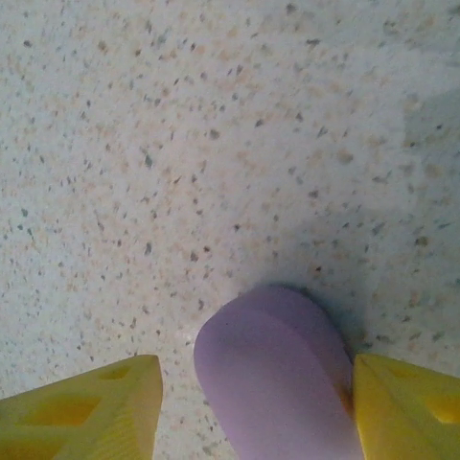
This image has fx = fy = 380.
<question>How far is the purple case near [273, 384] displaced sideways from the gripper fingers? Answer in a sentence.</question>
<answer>Centering the tool tip on the purple case near [273, 384] calls for a sideways translation of 0.005 meters to the right.</answer>
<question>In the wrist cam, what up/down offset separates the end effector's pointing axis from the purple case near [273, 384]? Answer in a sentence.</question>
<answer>The gripper's vertical error to the purple case near [273, 384], expressed in its own frame, is 0.005 meters down.</answer>
